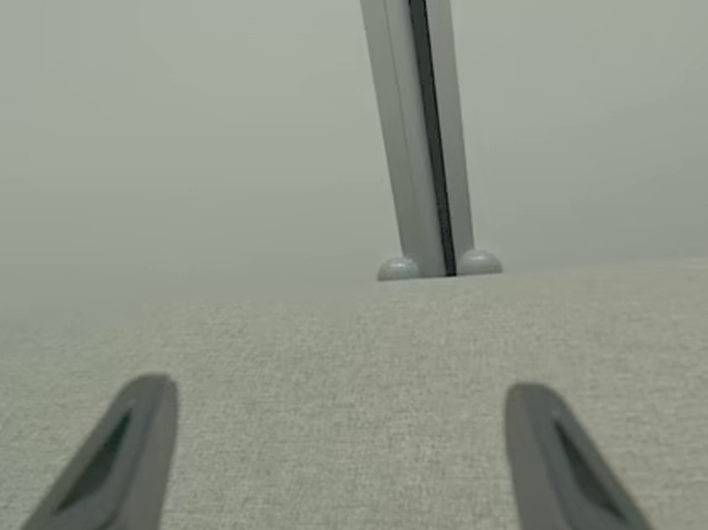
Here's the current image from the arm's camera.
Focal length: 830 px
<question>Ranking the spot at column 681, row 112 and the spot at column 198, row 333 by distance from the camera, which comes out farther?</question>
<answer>The spot at column 681, row 112.</answer>
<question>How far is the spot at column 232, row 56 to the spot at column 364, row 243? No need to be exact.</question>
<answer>0.19 meters.</answer>
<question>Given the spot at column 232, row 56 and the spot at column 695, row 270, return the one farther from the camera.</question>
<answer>The spot at column 232, row 56.</answer>
